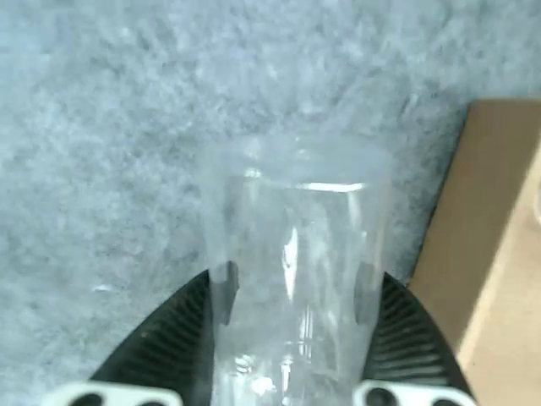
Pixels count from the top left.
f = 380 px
nearer the camera? the surface at (172, 306) or the surface at (76, 339) -> the surface at (172, 306)
Is the surface at (217, 19) more distant from the camera than 70 mm? -> yes
Depth estimate for the surface at (426, 187), please. (in millimeters) -> 145 mm
